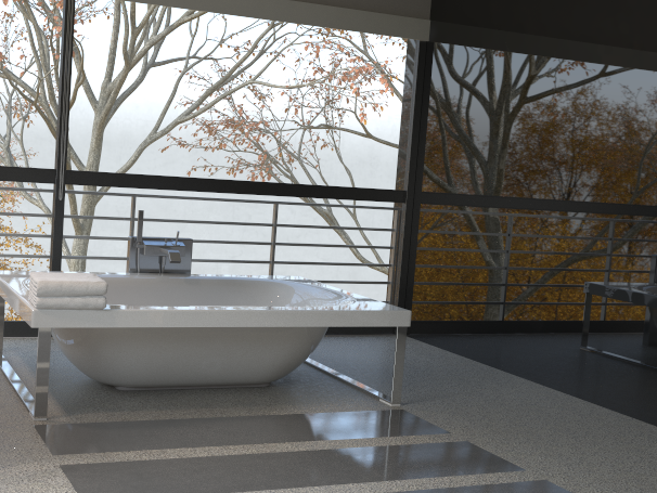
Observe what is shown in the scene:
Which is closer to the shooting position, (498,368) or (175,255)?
(175,255)

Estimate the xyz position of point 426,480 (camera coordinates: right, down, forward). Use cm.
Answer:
(39, 93, 389)

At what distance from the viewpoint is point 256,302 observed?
580cm

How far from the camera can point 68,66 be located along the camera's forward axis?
19.5ft

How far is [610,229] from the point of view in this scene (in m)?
5.46

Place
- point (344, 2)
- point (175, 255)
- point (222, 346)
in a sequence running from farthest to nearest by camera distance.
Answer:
point (344, 2) → point (175, 255) → point (222, 346)

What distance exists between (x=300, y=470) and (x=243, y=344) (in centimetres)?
116

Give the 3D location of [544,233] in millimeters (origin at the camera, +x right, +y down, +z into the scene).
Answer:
(1297, -79, 5933)

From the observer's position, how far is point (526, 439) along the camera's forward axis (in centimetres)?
465

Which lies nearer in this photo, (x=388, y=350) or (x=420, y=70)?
(x=388, y=350)

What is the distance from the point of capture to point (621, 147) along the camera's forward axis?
5401mm

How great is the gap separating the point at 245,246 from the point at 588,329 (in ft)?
11.4

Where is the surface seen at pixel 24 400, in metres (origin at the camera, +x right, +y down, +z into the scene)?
(-1.44, 0.73, 4.44)

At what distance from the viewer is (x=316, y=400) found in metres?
5.04

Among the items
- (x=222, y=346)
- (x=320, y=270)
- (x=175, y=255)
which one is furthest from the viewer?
(x=320, y=270)

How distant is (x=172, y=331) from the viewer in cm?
468

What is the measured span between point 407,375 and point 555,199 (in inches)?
54.0

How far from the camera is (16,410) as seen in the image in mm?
4339

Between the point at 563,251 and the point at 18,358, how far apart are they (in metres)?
3.23

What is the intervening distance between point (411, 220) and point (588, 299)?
1.91 meters

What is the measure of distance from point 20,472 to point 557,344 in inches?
134

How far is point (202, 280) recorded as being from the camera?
573 centimetres

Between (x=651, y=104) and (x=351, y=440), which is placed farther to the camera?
(x=651, y=104)
